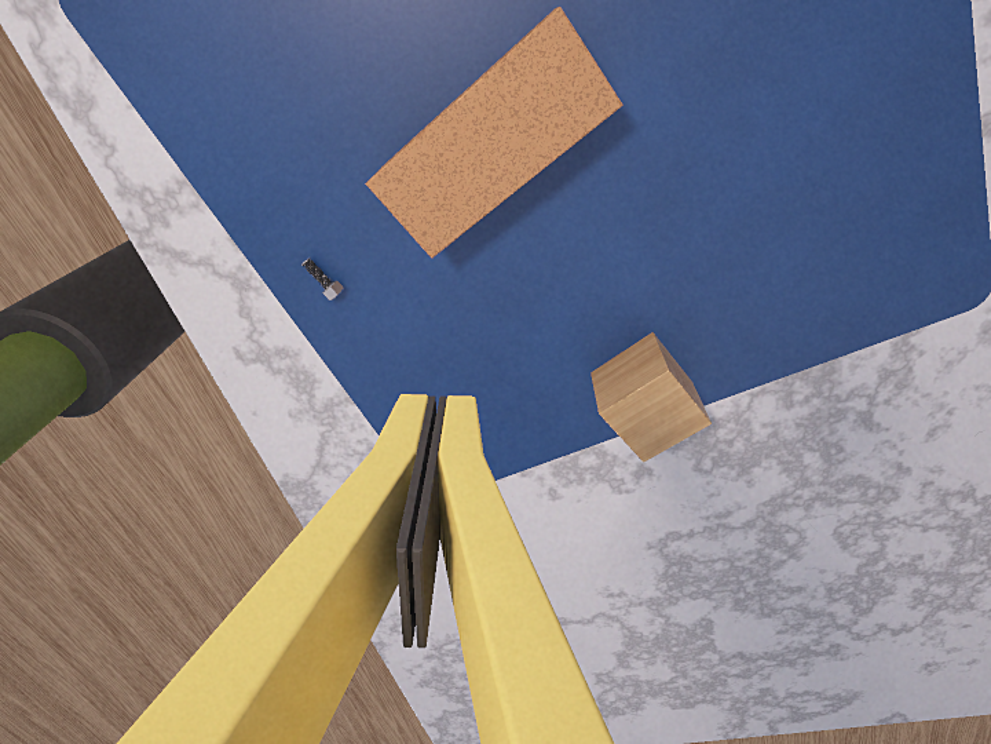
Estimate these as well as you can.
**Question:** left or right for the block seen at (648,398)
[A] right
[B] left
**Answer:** [A]

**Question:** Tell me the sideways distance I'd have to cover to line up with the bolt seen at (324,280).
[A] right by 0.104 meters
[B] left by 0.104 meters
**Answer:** [B]

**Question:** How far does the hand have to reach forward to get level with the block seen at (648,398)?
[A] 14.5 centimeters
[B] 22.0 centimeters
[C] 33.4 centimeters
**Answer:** [B]

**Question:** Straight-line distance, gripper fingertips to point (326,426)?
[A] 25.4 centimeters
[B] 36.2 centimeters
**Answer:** [B]

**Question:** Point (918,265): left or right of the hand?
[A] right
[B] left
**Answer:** [A]

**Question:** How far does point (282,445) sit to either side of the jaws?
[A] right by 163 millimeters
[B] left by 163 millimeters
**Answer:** [B]

